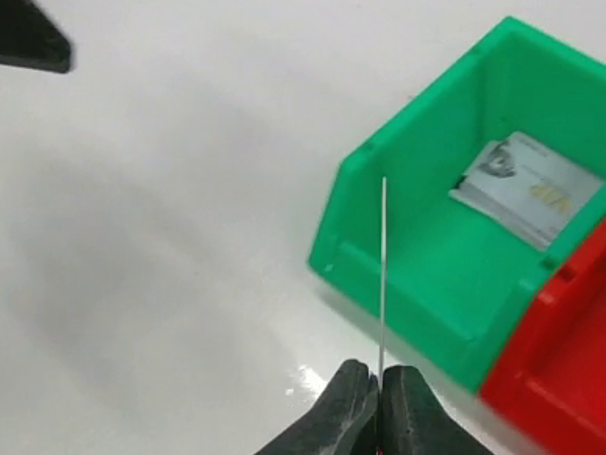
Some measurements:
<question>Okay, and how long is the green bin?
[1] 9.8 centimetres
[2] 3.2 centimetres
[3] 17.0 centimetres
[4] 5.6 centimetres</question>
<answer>[3]</answer>
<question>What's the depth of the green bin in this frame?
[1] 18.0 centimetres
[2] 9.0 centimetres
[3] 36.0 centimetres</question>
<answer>[3]</answer>
